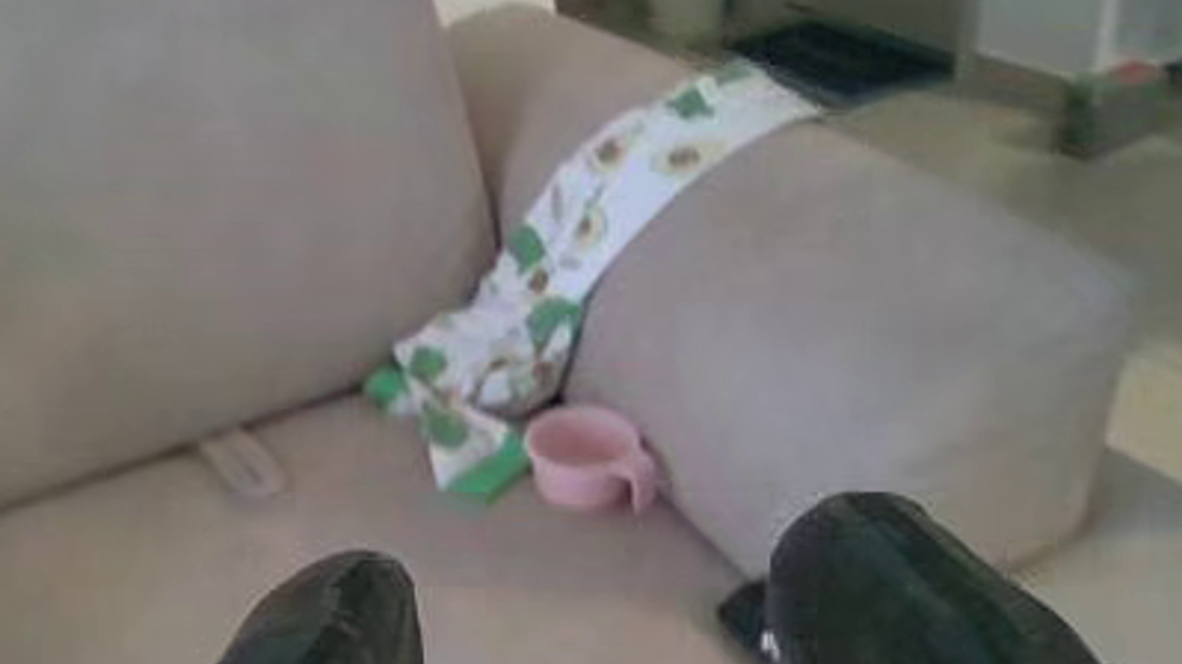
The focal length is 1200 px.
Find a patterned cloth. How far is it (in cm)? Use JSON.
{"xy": [561, 280], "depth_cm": 87.4}
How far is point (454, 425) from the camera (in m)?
0.876
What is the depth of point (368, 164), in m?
0.918
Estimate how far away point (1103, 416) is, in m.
0.714
